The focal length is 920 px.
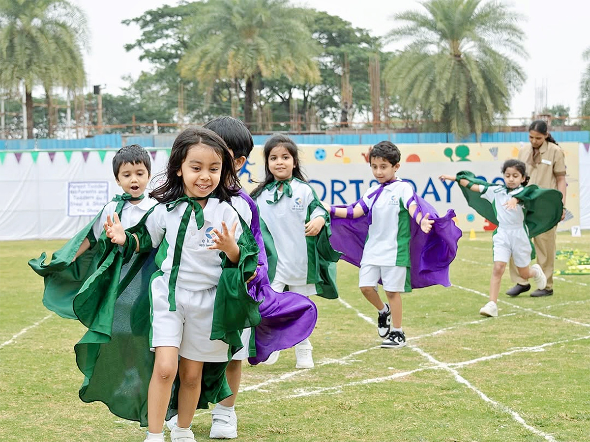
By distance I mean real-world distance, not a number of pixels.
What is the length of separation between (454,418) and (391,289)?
2506 millimetres

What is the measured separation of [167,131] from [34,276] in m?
41.7

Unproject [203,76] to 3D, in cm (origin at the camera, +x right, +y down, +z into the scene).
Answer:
(-372, -586, 3728)

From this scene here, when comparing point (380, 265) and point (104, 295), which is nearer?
point (104, 295)

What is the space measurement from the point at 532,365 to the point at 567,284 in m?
5.69

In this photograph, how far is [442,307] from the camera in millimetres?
9992

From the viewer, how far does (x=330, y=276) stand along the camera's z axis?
6.94 meters

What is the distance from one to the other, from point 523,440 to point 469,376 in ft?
5.41

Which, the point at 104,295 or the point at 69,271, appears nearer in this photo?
the point at 104,295

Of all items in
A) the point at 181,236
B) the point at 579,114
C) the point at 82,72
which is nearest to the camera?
the point at 181,236

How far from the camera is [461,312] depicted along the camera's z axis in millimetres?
9500

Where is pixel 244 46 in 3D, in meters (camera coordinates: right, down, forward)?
(-2.00, -6.94, 36.44)

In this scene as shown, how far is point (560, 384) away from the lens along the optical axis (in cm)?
581

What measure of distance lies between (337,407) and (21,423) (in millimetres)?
1773

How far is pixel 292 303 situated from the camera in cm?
459

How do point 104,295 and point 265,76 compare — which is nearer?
point 104,295

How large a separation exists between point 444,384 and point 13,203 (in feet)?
66.3

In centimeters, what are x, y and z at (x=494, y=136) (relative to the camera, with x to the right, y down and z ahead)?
(771, -327, 3544)

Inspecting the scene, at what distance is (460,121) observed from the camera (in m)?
34.9

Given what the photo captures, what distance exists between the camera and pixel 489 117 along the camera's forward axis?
34500 millimetres

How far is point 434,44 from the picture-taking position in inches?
1385

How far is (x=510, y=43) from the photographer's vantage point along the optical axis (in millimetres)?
34281

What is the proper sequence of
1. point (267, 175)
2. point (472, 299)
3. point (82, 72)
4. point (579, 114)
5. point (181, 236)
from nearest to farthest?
point (181, 236), point (267, 175), point (472, 299), point (82, 72), point (579, 114)
